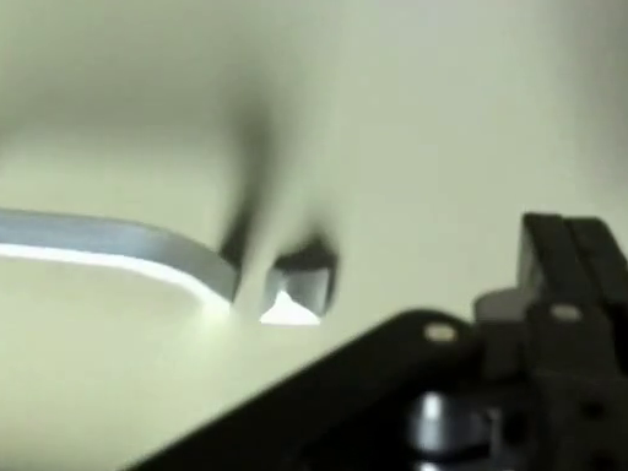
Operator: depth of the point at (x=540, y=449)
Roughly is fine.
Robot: Approx. 4 inches
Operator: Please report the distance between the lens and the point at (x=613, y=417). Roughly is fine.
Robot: Approx. 4 inches
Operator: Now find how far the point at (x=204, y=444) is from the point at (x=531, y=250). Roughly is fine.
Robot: Approx. 3 inches
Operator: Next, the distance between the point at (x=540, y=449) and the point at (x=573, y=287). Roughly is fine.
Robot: Approx. 2 inches
